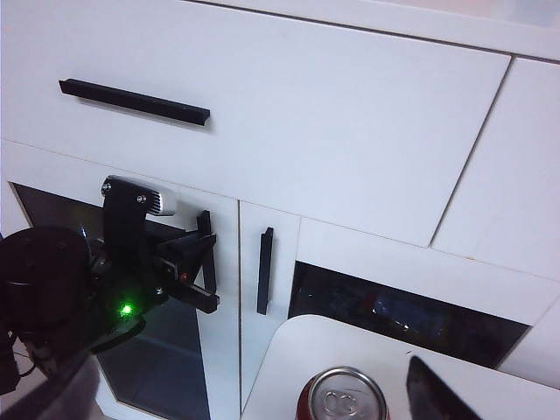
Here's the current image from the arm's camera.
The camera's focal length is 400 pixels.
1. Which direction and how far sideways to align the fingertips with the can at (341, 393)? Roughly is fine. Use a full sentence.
The TCP must translate sideways to align with the can at (341, 393), by 5 centimetres right.
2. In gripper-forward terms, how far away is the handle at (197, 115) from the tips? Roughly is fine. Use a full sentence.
The along-axis distance from the fingertips to the handle at (197, 115) works out to 28 centimetres.
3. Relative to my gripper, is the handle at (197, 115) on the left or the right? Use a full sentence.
To center on the handle at (197, 115), the arm must translate left.
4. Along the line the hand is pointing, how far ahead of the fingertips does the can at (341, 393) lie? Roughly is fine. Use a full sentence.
Only counting the approach direction, the can at (341, 393) is forward of the fingertip plane by 11 centimetres.
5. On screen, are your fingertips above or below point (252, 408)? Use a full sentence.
In the frame, the fingertips are above point (252, 408).
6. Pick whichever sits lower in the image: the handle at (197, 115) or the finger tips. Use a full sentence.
In the image, the finger tips appear lower than the handle at (197, 115).
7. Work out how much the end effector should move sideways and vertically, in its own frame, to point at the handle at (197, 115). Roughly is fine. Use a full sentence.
The in-plane displacement from the gripper axis to the handle at (197, 115) amounts to 7 centimetres left and 3 centimetres down.
